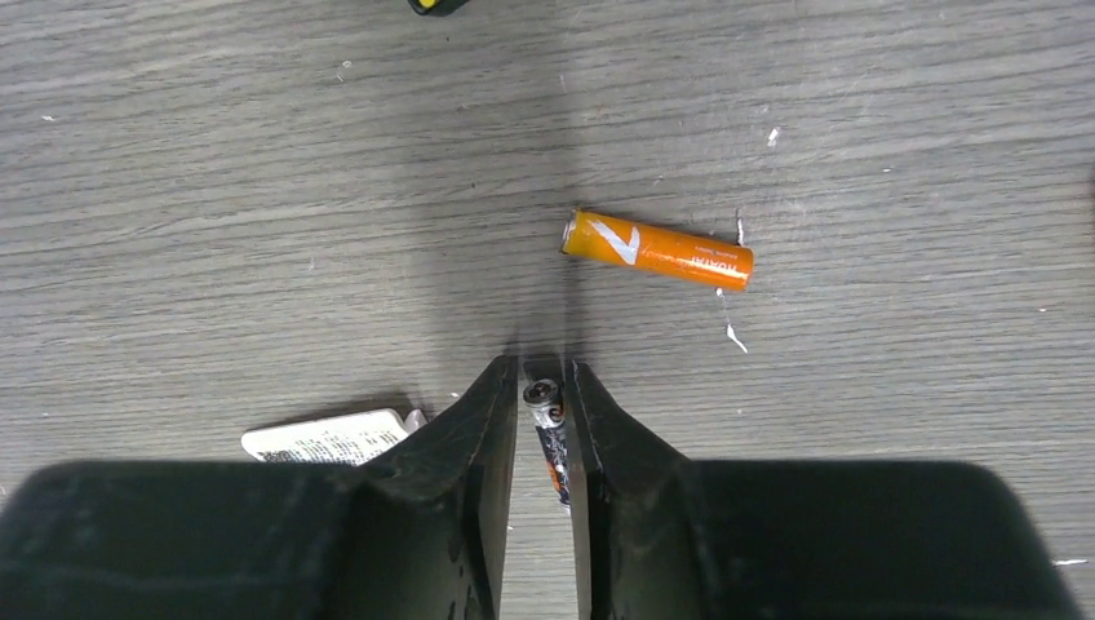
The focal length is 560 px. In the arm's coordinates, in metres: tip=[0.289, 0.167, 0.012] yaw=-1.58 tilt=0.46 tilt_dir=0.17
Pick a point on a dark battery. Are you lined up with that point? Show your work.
Dark battery: pixel (553, 446)
Going straight down, the gripper lands at: (539, 373)
Gap right in the picture ≈ 0.004 m
Gap up in the picture ≈ -0.020 m
Picture right, in the arm's axes = (cos(yaw), sin(yaw)) = (cos(-1.58), sin(-1.58)) = (-0.009, -1.000)
Picture up, in the arm's axes = (-sin(yaw), cos(yaw)) = (1.000, -0.009)
Move = gap right × picture right + gap up × picture up = 0.004 × (-0.009, -1.000) + (-0.020) × (1.000, -0.009) = (-0.020, -0.004) m
Goal = tip + move = (0.289, 0.167) + (-0.020, -0.004) = (0.269, 0.163) m
Distance to move = √((-0.020)² + (-0.004)²) = 0.02040 m
Lined up (within 0.02 m)? 0.02040 ≥ 0.02, so no
